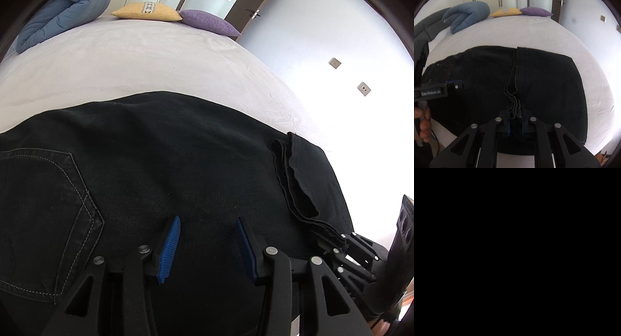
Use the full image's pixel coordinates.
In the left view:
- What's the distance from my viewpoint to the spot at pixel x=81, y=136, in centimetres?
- Around 10.8 cm.
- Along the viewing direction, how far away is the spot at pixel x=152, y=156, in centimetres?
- The depth is 12.8 cm.
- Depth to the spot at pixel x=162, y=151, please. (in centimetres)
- 13.3 cm.
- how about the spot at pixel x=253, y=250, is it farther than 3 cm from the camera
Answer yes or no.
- Yes
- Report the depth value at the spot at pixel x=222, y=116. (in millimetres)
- Looks like 183 mm.
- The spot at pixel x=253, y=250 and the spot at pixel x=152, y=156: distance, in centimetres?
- Roughly 10.5 cm in a straight line.
